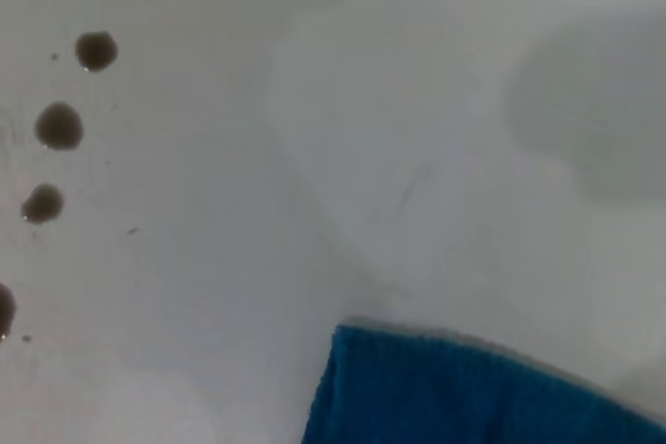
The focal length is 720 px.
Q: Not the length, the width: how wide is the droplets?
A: 15 millimetres
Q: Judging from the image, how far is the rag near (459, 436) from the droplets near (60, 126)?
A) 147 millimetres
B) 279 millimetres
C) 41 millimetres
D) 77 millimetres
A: A
